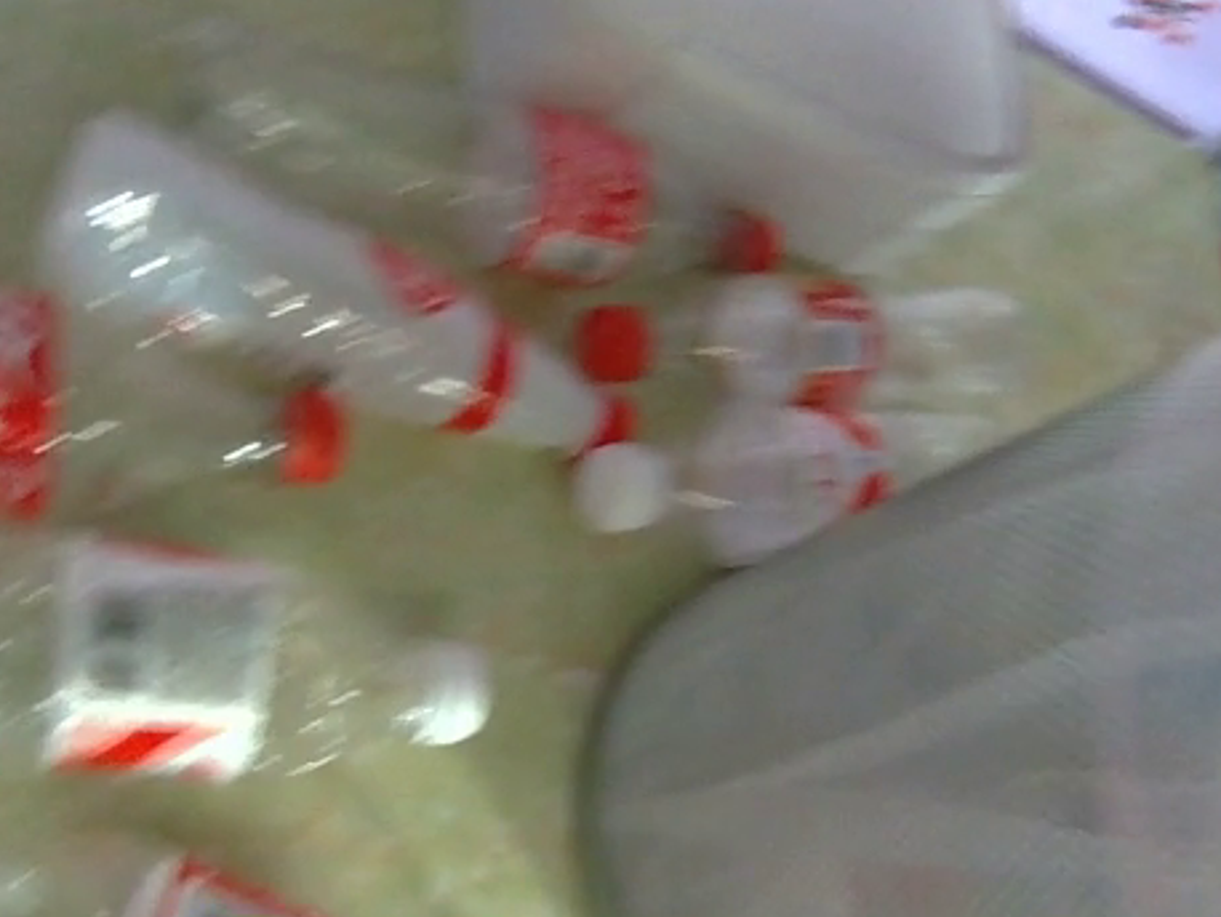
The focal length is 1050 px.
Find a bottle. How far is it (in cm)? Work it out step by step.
Position in the image: (547, 195)
Edge pixels: (195, 105), (780, 253)
Apparent size = sqrt((780 - 195)**2 + (253 - 105)**2) = 603 px
Physical size ~ 23.7 cm
Depth = focal length * physical size / apparent size = 1050 * 23.7 / 603 = 41.3 cm
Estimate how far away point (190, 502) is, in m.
0.34
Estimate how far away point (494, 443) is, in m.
0.41
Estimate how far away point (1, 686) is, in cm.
30.0
